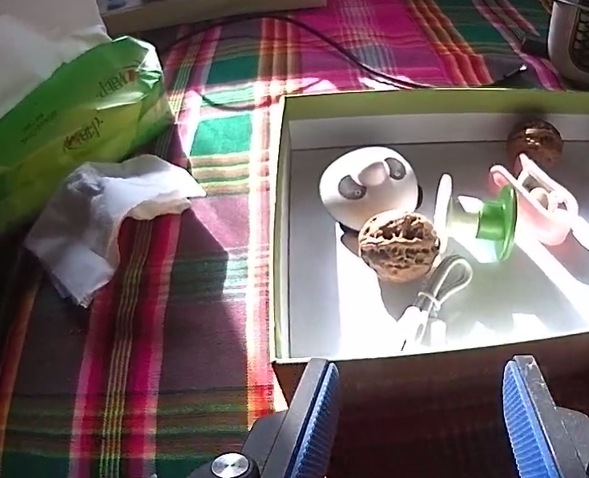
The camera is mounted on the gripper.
- Is pixel (92, 348) out past 400mm from the camera?
= no
- Please determine how far apart pixel (429, 459) and pixel (192, 31) are. (in mm) Just the number.
= 367
- Hey, which is nearer the camera, pixel (429, 459) or pixel (357, 78)?
= pixel (429, 459)
- Tell me the distance from the viewpoint to pixel (192, 31). (in mm) Just the number.
= 387
- In this picture, how far from the camera is pixel (154, 237) (mm)? Just the number.
= 234
- How far off is pixel (466, 392) from whoever took this picture (mm)? Just the number.
= 164
- Report the depth value at pixel (58, 435). (in mm) Just the number.
= 173
